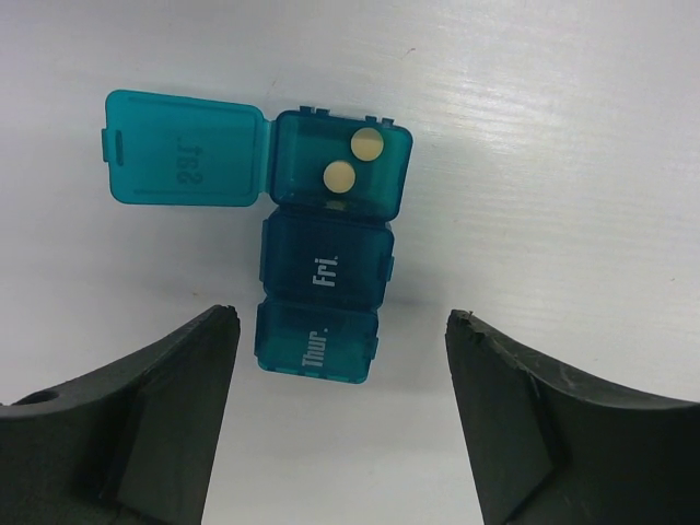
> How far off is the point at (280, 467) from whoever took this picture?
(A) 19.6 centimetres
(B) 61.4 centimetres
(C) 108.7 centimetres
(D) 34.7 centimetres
(A)
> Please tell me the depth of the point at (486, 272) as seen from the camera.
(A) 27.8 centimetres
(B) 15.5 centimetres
(B)
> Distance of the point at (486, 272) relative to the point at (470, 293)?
1.0 centimetres.
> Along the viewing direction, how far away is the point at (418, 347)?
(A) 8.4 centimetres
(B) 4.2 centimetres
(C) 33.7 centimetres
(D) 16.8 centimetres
(D)
